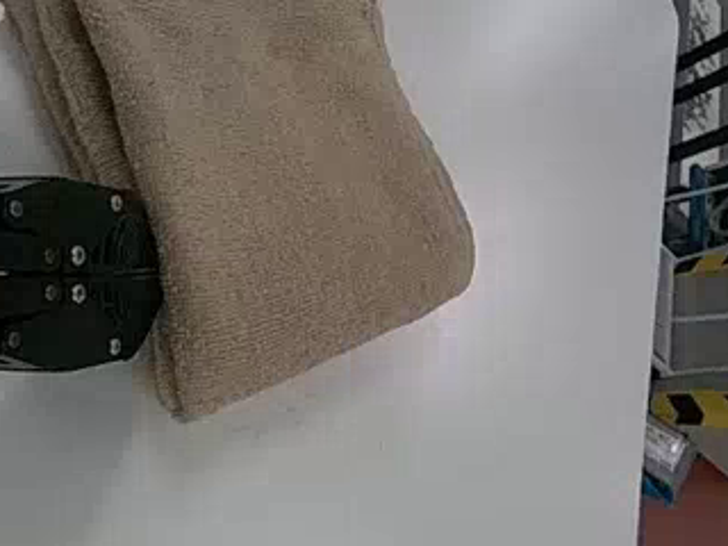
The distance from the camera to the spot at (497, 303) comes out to 345 mm.
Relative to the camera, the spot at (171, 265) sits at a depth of 187 mm.
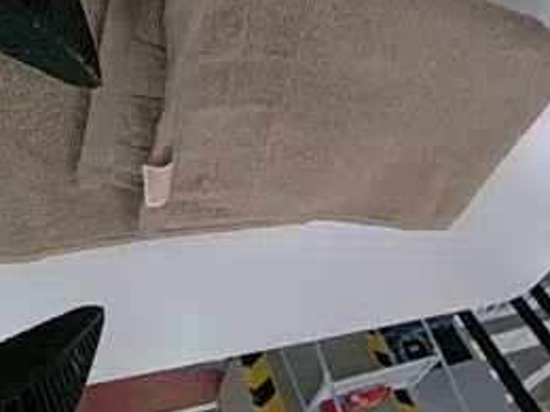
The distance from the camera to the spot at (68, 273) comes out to 318 mm.
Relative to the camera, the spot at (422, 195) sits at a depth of 343 mm.
